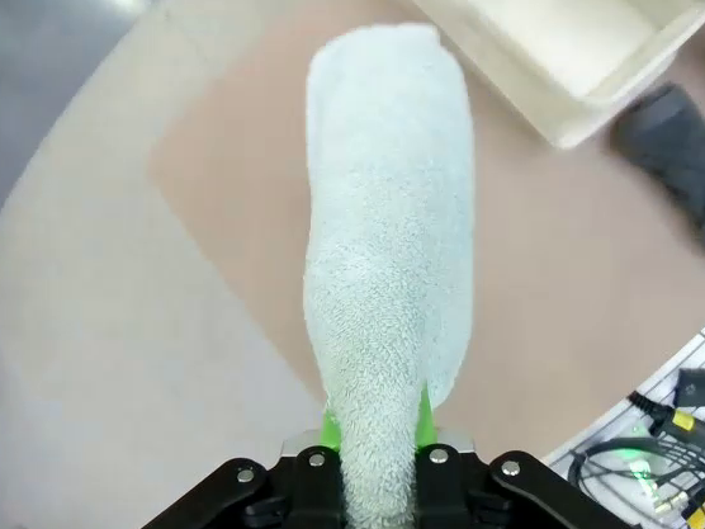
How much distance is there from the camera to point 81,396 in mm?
1639

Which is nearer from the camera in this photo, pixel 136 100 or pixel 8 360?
pixel 136 100

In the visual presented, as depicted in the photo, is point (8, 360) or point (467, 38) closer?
point (467, 38)

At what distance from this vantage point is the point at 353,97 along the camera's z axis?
19.0 centimetres

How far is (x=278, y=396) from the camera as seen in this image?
4.681ft

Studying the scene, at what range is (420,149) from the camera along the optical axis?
0.17 meters

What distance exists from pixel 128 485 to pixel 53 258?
998 mm

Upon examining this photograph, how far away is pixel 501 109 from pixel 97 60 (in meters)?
1.78

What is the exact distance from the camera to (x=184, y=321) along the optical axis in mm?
1492

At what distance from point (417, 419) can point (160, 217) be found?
155.3 centimetres

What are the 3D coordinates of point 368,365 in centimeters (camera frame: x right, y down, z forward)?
(0.4, 2.8, 12.6)

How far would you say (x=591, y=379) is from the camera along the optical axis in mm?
447

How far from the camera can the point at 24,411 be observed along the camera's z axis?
1.76 m

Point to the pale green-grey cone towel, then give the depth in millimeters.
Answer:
(387, 253), 146 millimeters

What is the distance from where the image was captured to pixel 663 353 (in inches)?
16.80

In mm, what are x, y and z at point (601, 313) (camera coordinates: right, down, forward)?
(267, 51, 440)

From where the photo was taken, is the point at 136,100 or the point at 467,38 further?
the point at 136,100

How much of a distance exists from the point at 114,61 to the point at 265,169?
1.51 meters
